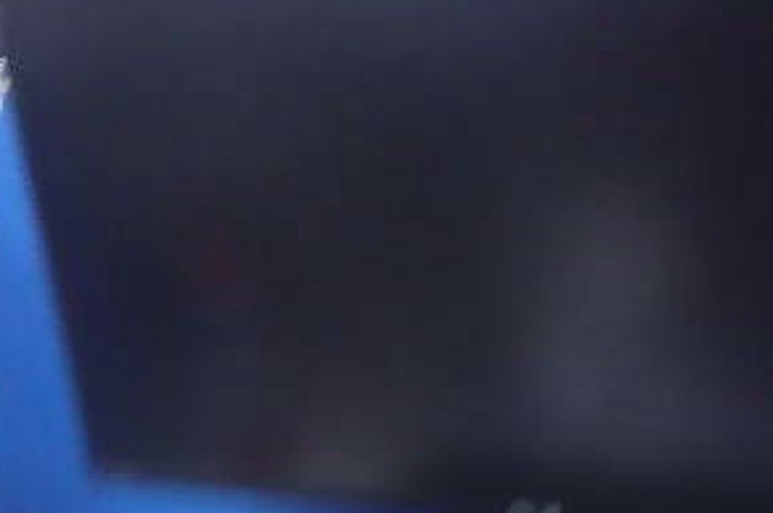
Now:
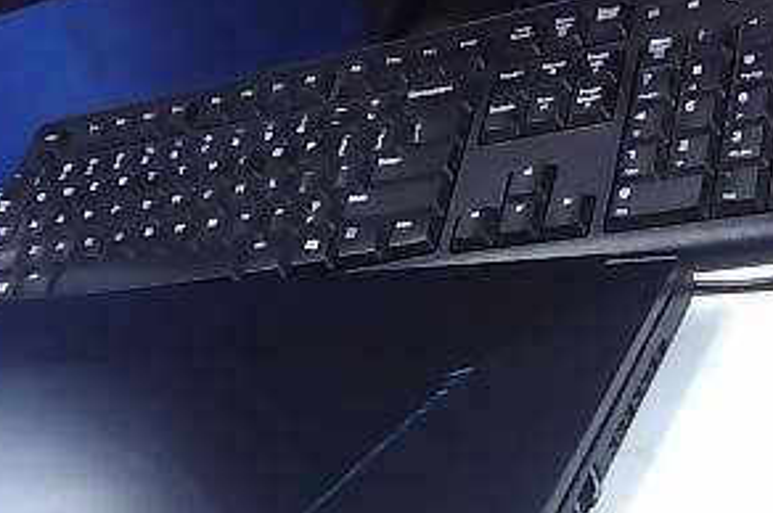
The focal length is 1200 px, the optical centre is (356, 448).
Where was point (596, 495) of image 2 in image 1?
out of view
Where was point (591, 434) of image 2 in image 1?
out of view
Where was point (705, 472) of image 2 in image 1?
out of view
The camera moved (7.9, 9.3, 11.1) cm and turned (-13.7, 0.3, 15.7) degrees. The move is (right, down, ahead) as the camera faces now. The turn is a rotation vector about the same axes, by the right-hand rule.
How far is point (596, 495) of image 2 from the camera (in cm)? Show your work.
Match in image 1: out of view, so can't triangulate
Depth by eye ≈ 34.1 cm
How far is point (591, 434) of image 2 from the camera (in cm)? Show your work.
Match in image 1: out of view, so can't triangulate
Depth by eye ≈ 33.2 cm
